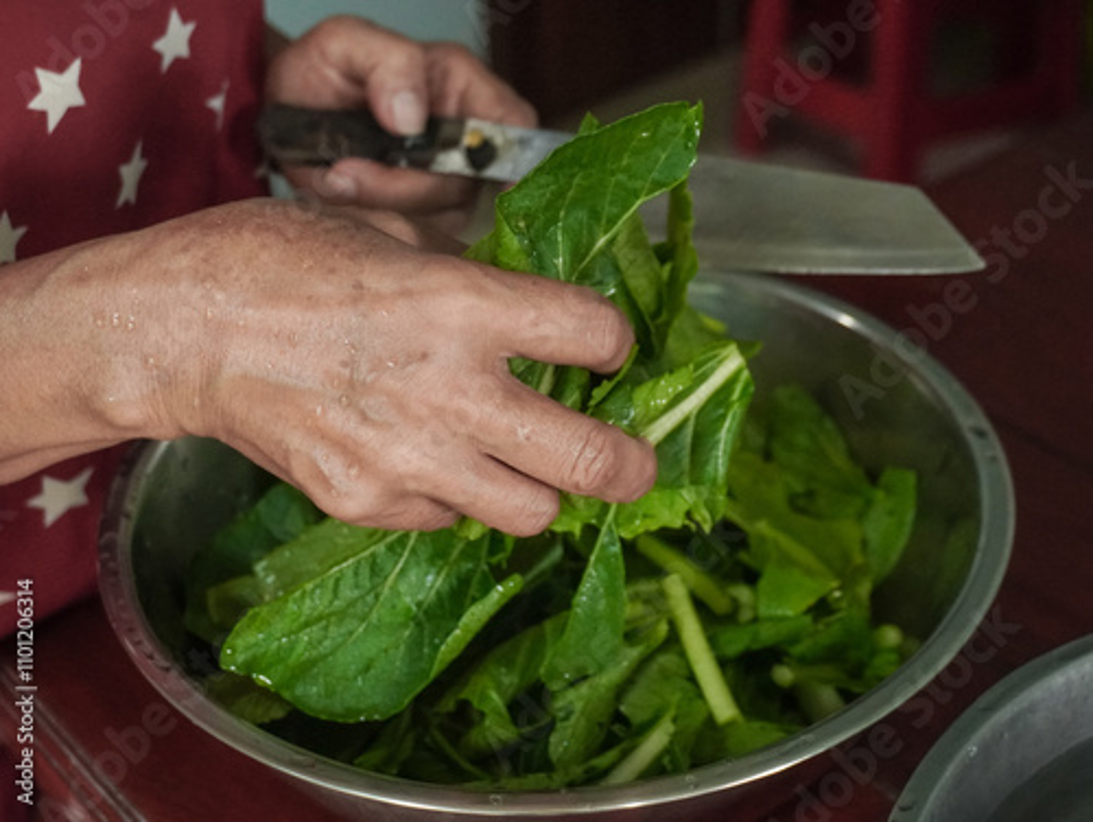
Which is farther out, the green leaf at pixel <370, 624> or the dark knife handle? The dark knife handle is the farther one.
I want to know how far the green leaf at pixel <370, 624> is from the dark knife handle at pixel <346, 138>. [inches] Roughly 10.9 in.
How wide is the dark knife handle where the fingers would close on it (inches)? roughly 0.9 in
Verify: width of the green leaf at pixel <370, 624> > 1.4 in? Yes.
